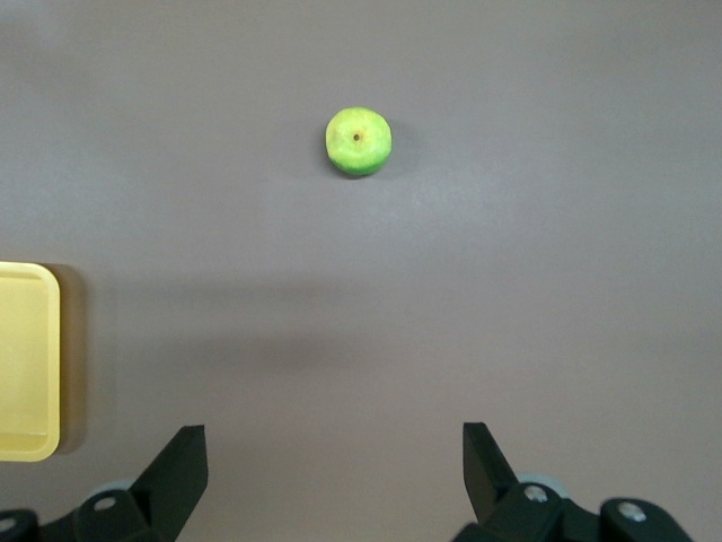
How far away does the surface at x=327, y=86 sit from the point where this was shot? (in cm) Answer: Roughly 56.3 centimeters from the viewpoint.
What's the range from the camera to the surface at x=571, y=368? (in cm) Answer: Looks like 60.0 centimeters.
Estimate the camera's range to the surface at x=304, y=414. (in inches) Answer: Somewhere near 23.7 inches.
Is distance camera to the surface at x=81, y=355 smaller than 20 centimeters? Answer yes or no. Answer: no
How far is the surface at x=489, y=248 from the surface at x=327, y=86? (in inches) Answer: Looks like 11.8 inches.
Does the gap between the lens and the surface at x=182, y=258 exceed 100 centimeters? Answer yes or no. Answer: no
